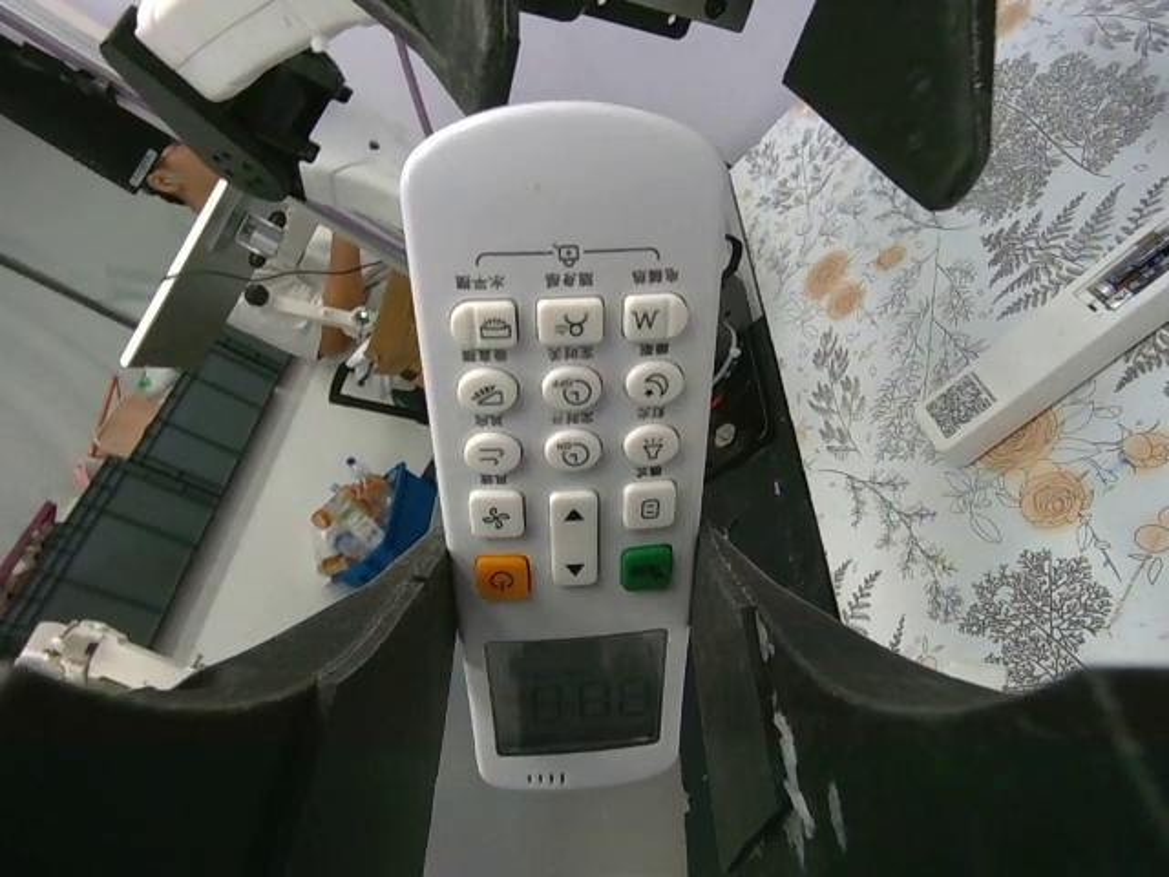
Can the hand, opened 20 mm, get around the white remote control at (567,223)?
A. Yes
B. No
B

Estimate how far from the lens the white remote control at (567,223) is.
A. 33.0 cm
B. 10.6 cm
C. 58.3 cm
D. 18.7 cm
B

